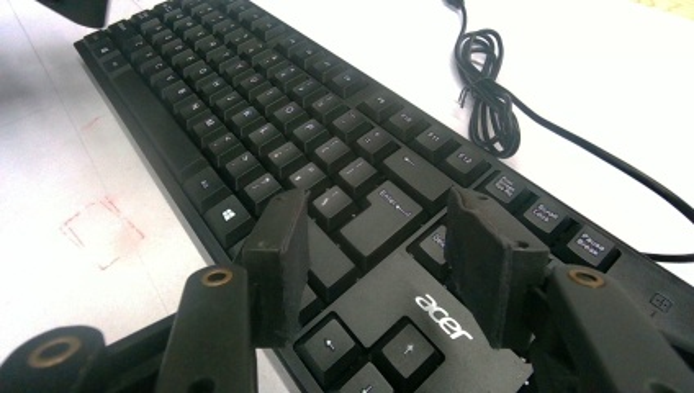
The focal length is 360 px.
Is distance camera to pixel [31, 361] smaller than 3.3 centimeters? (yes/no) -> no
